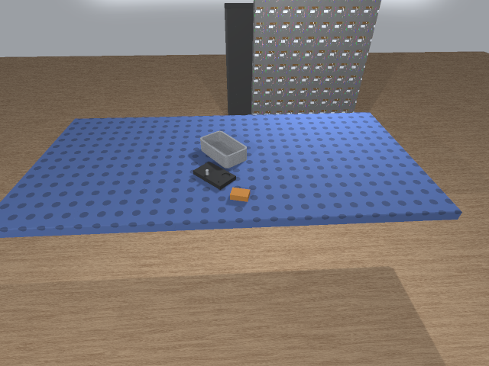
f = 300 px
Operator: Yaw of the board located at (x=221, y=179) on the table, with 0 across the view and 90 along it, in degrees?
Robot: 41 deg.
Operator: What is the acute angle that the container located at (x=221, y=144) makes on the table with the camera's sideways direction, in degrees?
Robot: 51 deg.
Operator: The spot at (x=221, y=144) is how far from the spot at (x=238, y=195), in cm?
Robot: 29 cm.
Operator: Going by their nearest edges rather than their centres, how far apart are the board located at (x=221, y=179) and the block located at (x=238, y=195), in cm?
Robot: 3 cm.
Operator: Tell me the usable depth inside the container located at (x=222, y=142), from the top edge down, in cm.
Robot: 4 cm.
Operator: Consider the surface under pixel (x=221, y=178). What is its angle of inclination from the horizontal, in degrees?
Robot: 4 deg.
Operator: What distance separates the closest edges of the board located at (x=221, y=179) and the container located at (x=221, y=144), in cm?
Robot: 2 cm.
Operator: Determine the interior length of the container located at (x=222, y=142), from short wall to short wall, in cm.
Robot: 14 cm.
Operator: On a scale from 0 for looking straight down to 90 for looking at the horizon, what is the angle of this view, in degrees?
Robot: 52 deg.
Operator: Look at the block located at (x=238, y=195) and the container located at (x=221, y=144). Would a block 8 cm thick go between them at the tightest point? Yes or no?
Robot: Yes.
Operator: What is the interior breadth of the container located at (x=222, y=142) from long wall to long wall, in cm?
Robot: 8 cm.
